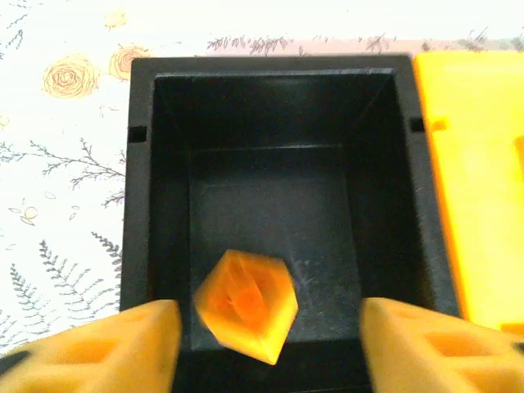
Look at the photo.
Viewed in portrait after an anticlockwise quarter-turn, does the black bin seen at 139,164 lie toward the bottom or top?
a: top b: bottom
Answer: b
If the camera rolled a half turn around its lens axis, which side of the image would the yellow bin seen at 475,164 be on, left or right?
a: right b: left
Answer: b
